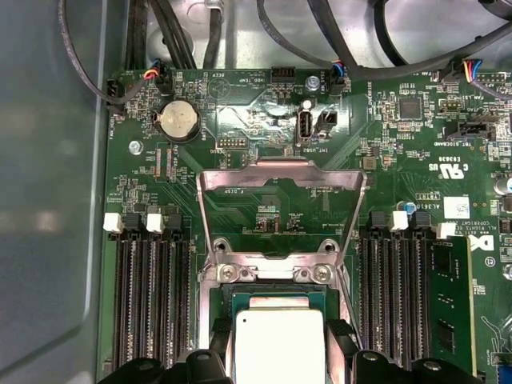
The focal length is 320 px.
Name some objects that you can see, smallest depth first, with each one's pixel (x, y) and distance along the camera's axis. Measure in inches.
1. black cable: [475, 83], 6.0 in
2. green motherboard: [430, 249], 6.1 in
3. black memory slot: [386, 319], 6.2 in
4. black memory slot: [406, 290], 6.2 in
5. black memory slot: [396, 283], 6.2 in
6. metal CPU socket bracket: [222, 266], 6.2 in
7. black memory slot: [365, 301], 6.2 in
8. black memory slot: [142, 349], 6.2 in
9. black memory slot: [375, 243], 6.2 in
10. black cable: [374, 73], 6.3 in
11. black memory slot: [135, 312], 6.3 in
12. black memory slot: [122, 274], 6.3 in
13. black memory slot: [182, 265], 6.4 in
14. black cable: [383, 37], 6.9 in
15. black cable: [168, 35], 7.3 in
16. black cable: [187, 57], 7.3 in
17. black cable: [215, 25], 7.5 in
18. black cable: [140, 24], 7.5 in

